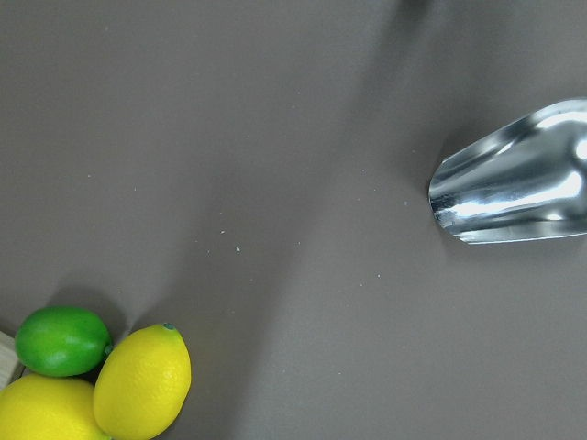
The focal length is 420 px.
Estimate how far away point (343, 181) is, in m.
0.347
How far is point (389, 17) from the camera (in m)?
0.345
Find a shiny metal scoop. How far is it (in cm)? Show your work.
Pixel: (515, 187)
Opposite edges: (506, 126), (513, 241)
Span in pixels = sqrt((513 - 506)^2 + (241 - 126)^2) = 115 px
True span ≈ 8.9 cm
Distance = focal length * true span / span in pixels = 420 * 8.9 / 115 = 32.5 cm
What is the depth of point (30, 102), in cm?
36.2
